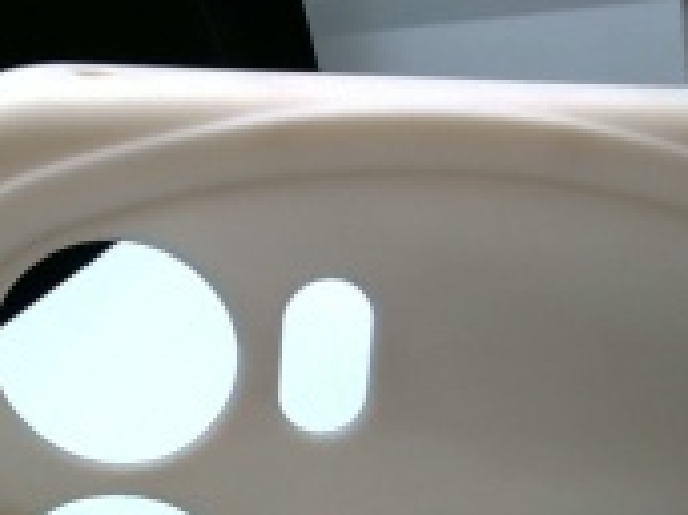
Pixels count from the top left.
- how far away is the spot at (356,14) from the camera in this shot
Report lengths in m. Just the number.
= 1.763
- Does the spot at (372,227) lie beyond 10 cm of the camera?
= No.
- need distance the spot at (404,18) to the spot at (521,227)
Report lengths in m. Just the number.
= 1.712
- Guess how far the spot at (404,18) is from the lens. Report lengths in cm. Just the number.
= 171.5
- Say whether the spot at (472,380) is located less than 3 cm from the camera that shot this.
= No.
